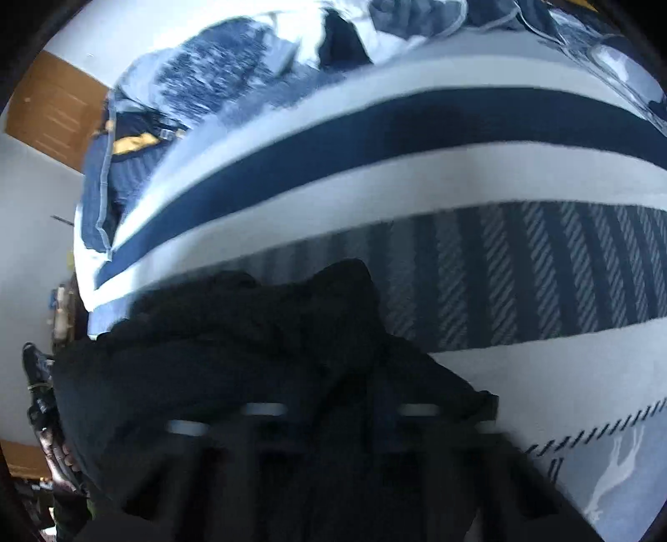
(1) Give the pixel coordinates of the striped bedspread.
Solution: (416,175)
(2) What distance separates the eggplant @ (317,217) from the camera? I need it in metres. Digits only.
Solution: Eggplant not found
